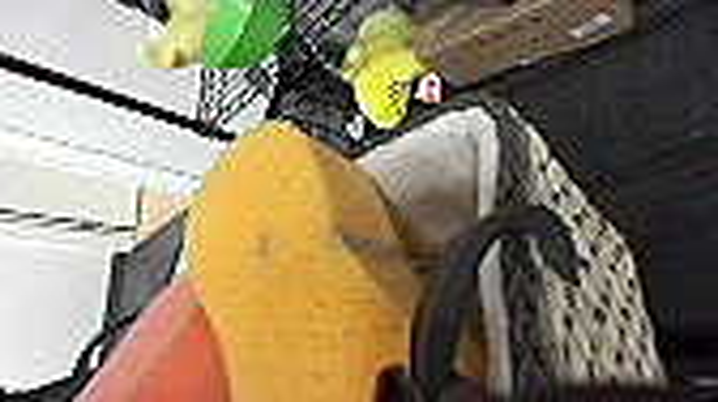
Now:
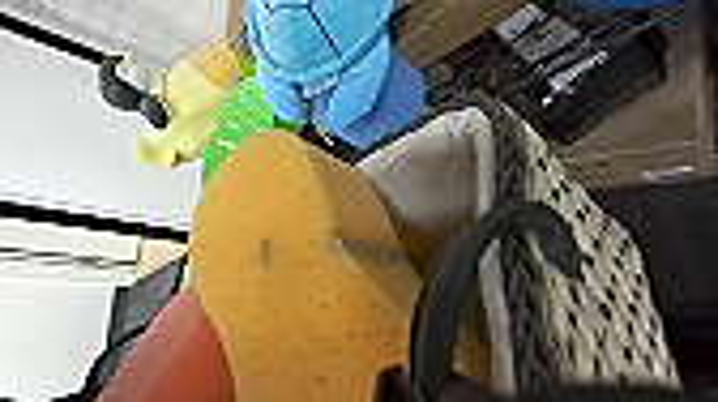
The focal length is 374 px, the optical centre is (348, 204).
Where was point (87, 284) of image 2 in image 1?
[86, 249]
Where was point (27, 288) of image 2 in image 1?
[28, 251]
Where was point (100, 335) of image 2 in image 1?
[100, 301]
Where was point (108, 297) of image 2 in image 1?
[108, 263]
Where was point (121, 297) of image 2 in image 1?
[120, 262]
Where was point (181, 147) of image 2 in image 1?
[181, 45]
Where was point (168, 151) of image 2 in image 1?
[169, 50]
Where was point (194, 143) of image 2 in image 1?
[192, 40]
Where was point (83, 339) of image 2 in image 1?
[82, 306]
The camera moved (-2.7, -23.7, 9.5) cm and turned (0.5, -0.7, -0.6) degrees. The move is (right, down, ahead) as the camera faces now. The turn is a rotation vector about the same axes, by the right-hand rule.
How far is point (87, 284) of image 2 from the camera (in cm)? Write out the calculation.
Match in image 1: (86, 249)
Lens distortion: small
Corrected for the turn = (86, 249) rotated by (-0.5, 0.7, 0.6) degrees = (92, 249)
Disparity in y = 249 - 284 = -35 px
Pixels from centre = 249 - 204 = 45 px
Depth = (focal length · move down - pixels from centre · move ahead) / disparity = (374 · (-23.7) - 45 · 9.5) / (-35) = (-8863.8 - 427.5) / (-35) = -9291.3 / (-35) = 265.5 cm
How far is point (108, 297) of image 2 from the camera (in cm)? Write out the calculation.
Match in image 1: (108, 263)
Lens distortion: small
Corrected for the turn = (108, 263) rotated by (-0.5, 0.7, 0.6) degrees = (113, 263)
Disparity in y = 263 - 297 = -34 px
Pixels from centre = 263 - 204 = 59 px
Depth = (focal length · move down - pixels from centre · move ahead) / disparity = (374 · (-23.7) - 59 · 9.5) / (-34) = (-8863.8 - 560.5) / (-34) = -9424.3 / (-34) = 277.2 cm
